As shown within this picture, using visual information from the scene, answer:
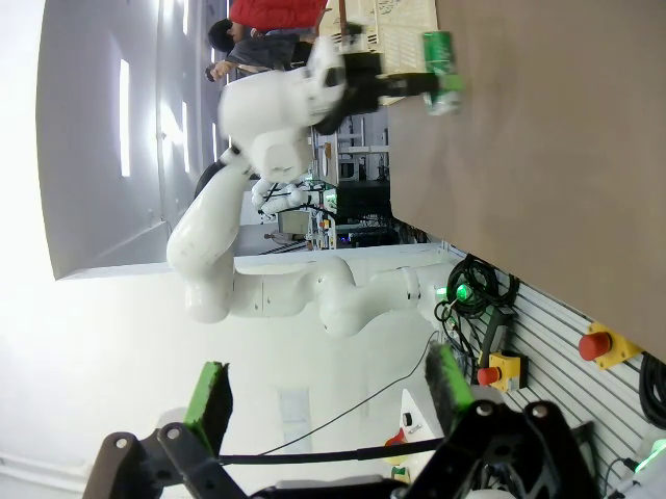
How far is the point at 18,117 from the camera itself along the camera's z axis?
53.83 inches

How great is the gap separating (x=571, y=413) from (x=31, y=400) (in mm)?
1693

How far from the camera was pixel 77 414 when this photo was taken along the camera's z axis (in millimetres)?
1093

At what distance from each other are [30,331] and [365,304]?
120.7 cm

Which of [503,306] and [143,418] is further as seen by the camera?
[143,418]

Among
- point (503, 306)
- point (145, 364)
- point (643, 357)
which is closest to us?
point (643, 357)

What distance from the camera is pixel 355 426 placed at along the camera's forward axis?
3.773 ft

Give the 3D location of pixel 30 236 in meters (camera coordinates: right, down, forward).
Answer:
(-1.363, -0.104, 1.366)

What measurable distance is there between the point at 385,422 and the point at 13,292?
142.6cm

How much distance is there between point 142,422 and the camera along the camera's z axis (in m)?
1.104

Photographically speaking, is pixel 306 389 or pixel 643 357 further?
pixel 306 389

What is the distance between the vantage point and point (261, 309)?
0.817 m

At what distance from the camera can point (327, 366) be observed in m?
1.119

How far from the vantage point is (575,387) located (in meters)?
0.471

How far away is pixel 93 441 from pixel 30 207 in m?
1.085

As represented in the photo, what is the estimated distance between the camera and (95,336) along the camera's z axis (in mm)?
1069

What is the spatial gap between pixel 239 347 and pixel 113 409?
542 mm

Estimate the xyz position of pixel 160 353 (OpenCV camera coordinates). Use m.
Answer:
(-0.514, 0.297, 1.083)

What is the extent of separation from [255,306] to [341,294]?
0.191 metres

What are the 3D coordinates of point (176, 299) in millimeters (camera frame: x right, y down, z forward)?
(-443, 122, 1064)

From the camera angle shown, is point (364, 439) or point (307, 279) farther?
point (364, 439)

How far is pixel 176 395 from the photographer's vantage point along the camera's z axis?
43.22 inches

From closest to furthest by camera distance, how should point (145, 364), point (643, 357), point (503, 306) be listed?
point (643, 357), point (503, 306), point (145, 364)
